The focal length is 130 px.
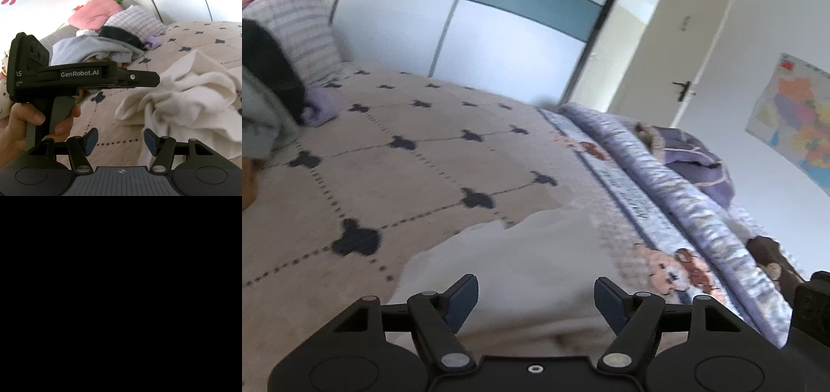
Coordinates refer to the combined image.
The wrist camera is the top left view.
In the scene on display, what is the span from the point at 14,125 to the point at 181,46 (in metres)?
0.702

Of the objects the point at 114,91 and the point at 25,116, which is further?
the point at 114,91

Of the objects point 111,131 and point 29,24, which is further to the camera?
point 29,24

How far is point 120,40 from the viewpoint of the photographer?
0.576 m

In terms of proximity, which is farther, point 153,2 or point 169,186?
point 153,2

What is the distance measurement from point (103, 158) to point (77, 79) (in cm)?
21.1

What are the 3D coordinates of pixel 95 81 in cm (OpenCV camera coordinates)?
(-2.0, -1.3, 10.0)

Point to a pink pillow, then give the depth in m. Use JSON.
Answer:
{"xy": [95, 16], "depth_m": 0.816}

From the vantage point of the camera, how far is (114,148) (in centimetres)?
26.2

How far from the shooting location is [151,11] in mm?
1530

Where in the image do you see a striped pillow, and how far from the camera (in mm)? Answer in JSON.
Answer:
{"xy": [136, 18], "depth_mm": 854}

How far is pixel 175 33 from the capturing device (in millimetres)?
798

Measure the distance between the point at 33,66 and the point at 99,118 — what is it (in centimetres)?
26.7

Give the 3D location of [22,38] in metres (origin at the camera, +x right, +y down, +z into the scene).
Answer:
(-0.121, -0.074, 0.109)

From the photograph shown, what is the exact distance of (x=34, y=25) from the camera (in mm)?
786

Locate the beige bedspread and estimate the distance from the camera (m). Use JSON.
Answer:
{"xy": [208, 38], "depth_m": 0.511}

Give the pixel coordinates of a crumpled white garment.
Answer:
(190, 93)

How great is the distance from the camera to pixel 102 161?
0.246 m

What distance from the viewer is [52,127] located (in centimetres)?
14.0

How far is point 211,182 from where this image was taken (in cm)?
3.7

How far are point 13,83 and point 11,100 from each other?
0.021 meters
